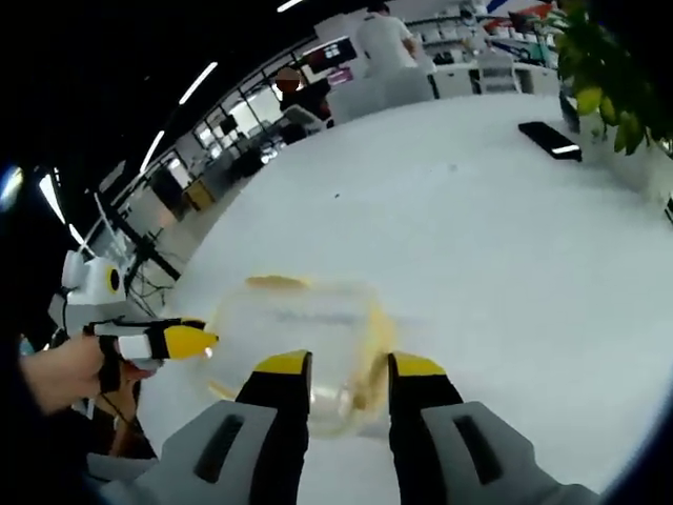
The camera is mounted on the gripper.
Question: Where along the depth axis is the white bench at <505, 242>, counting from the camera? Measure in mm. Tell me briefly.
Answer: Looking through the camera, the white bench at <505, 242> is about 192 mm away.

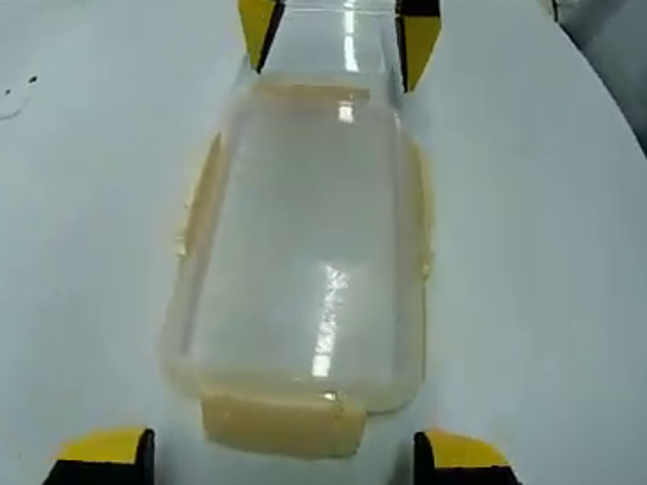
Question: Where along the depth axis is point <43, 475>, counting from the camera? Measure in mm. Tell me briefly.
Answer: Looking through the camera, point <43, 475> is about 111 mm away.

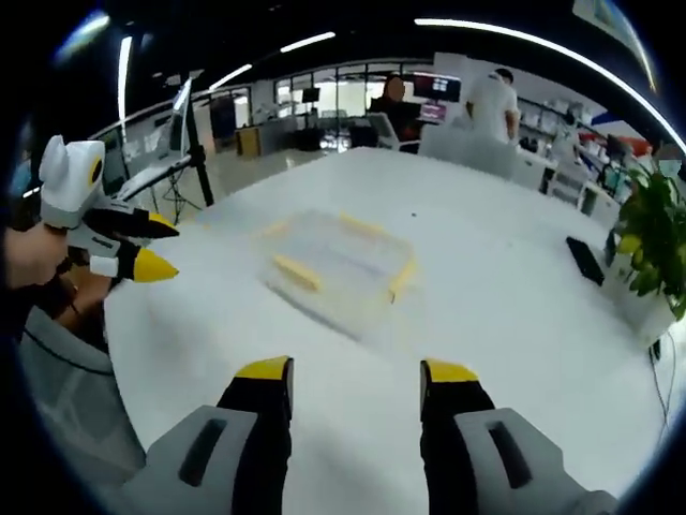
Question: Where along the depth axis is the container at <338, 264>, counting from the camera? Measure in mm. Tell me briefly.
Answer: Looking through the camera, the container at <338, 264> is about 327 mm away.

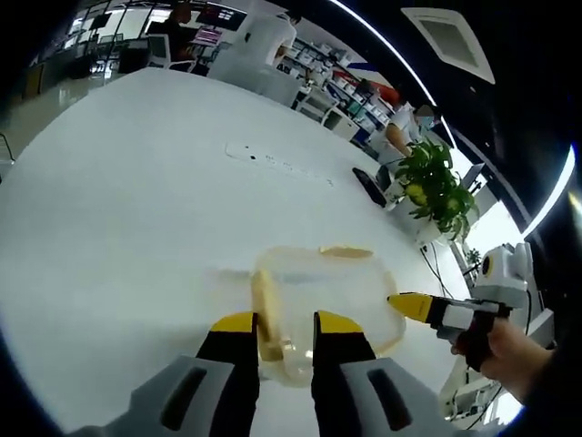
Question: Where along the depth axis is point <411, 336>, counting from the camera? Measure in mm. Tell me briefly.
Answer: Looking through the camera, point <411, 336> is about 277 mm away.

